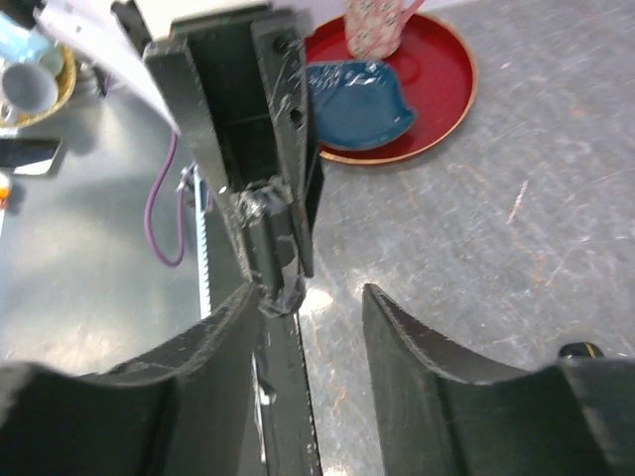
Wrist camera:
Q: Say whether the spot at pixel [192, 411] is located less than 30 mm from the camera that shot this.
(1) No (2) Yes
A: 1
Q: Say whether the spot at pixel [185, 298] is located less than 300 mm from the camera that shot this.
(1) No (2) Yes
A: 1
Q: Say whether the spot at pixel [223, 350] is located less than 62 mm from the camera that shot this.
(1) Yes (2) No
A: 2
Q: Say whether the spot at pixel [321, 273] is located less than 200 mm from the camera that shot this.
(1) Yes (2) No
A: 2
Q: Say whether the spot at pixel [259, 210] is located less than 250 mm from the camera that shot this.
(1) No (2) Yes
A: 2
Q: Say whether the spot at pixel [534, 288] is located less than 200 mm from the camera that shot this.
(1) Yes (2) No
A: 2
